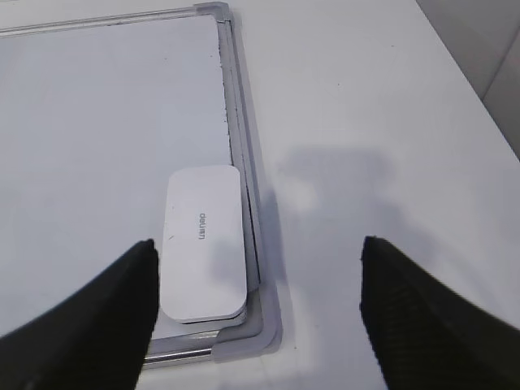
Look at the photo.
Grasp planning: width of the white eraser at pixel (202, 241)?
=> About 6cm across.
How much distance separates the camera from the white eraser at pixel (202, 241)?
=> Its depth is about 30cm.
